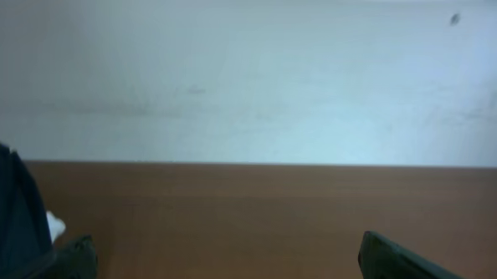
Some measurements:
does the navy cloth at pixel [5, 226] fall within 40 centimeters of gripper tips
=> Yes.
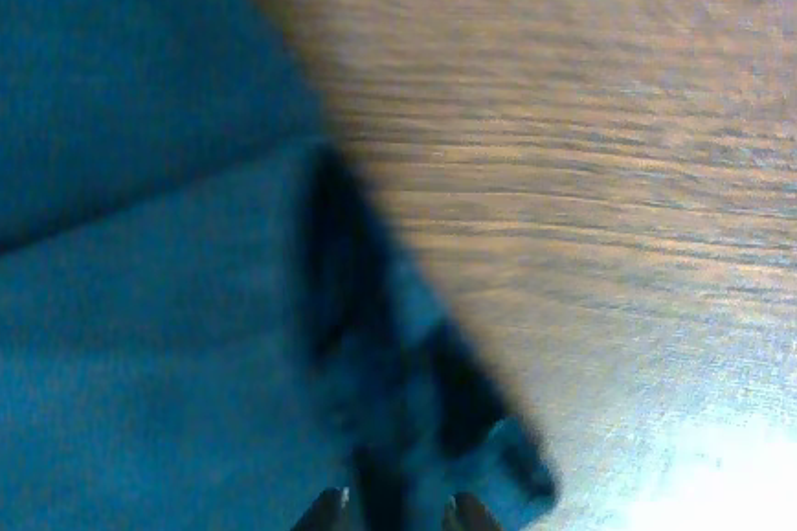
does the cloth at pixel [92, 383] fall within 6 centimeters of gripper tips
=> No.
